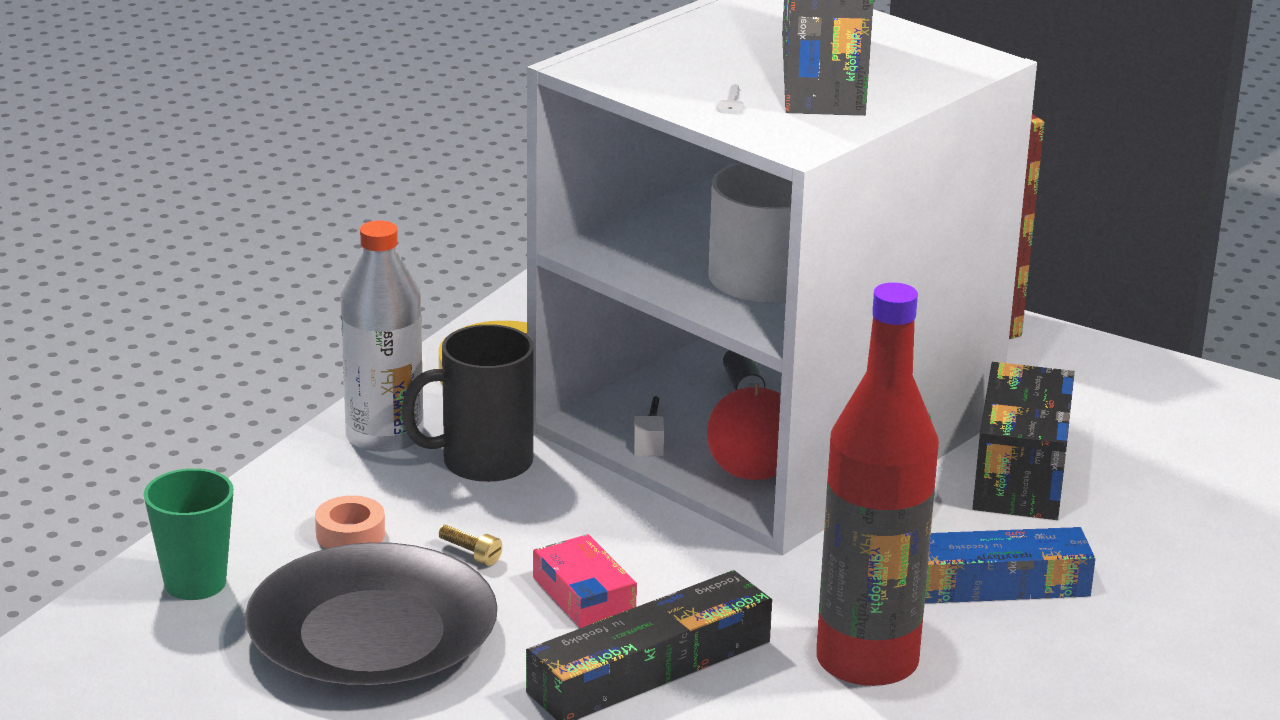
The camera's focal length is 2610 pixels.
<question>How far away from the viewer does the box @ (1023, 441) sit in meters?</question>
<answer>About 2.07 meters.</answer>
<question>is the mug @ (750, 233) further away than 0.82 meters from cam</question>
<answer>Yes</answer>
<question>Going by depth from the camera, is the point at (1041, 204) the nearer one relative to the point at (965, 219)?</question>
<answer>No</answer>
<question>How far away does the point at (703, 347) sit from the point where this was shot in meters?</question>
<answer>Close to 2.31 meters.</answer>
